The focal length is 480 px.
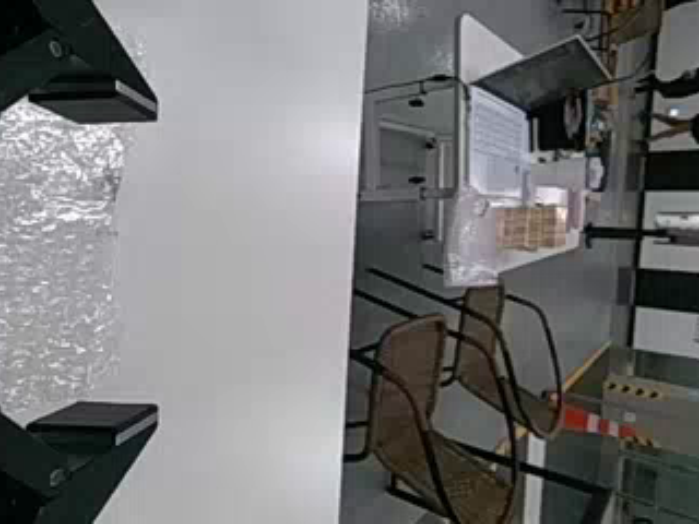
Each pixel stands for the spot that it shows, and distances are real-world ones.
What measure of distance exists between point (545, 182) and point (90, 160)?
1.327 metres

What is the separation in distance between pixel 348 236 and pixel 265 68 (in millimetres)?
206

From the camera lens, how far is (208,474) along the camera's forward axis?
434mm

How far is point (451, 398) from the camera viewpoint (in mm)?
2940

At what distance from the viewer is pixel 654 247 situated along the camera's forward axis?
8450mm

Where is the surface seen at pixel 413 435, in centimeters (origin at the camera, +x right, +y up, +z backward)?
(21.0, -56.3, -152.8)

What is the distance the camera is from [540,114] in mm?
1419

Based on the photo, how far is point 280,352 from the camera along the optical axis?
494 millimetres

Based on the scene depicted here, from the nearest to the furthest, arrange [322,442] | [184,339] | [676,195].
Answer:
[184,339], [322,442], [676,195]

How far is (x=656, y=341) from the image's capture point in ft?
27.680

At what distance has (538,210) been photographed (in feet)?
3.726

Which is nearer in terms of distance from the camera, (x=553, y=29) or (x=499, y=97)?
(x=499, y=97)

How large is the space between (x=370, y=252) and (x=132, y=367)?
167.6 centimetres

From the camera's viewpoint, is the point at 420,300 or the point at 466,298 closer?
the point at 466,298

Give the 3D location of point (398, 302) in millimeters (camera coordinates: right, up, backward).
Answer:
(236, -193, -2256)

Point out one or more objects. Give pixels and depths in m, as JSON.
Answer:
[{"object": "bubble wrap", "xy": [49, 263], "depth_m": 0.298}]

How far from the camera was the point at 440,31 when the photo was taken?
243.4 centimetres

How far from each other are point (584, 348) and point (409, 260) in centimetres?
504.8
